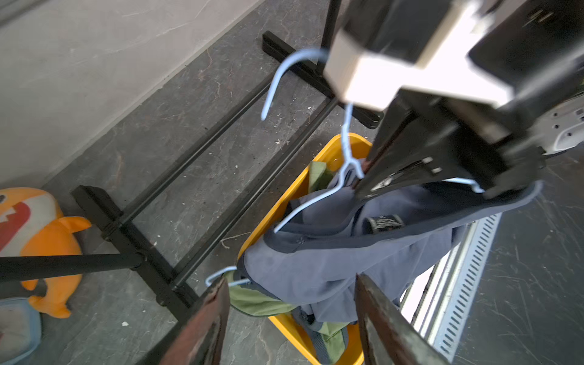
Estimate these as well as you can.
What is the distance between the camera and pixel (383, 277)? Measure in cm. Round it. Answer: About 28 cm from the camera.
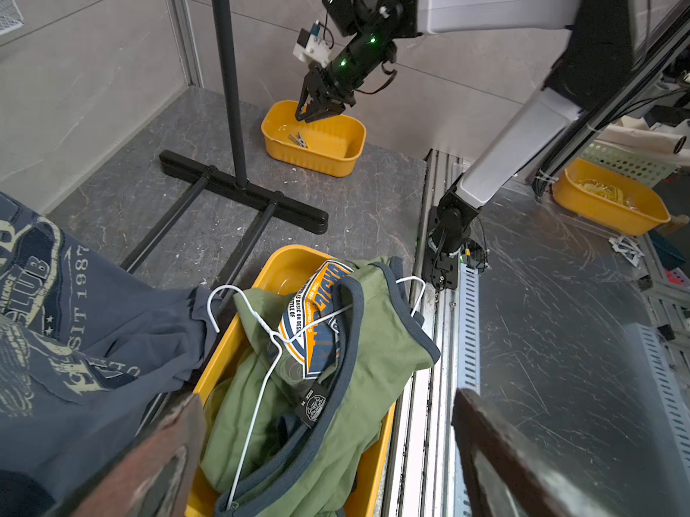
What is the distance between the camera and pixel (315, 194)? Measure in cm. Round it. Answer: About 67 cm from the camera.
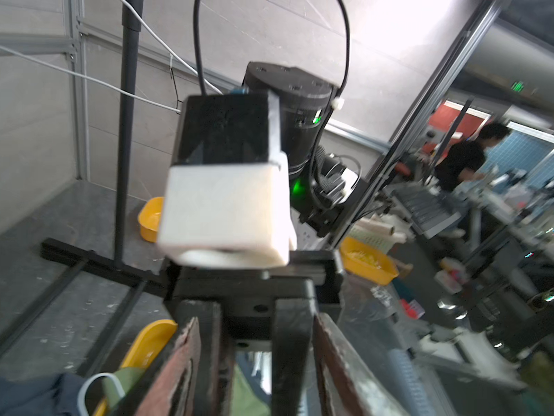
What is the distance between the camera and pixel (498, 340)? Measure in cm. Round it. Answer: About 90 cm from the camera.
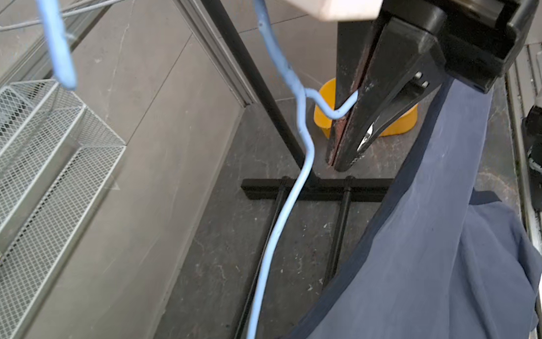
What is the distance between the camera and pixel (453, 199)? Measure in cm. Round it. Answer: About 25 cm from the camera.
